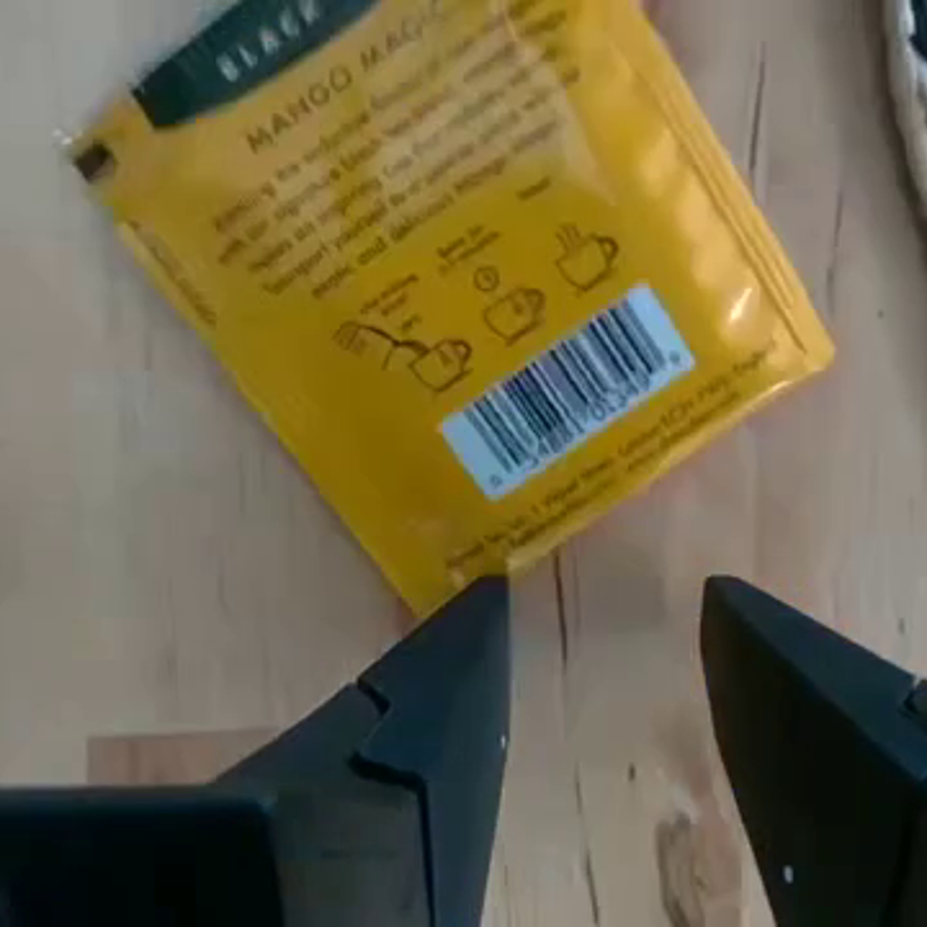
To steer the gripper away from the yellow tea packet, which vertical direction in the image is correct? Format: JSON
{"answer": "down"}

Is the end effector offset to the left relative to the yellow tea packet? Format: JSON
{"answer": false}

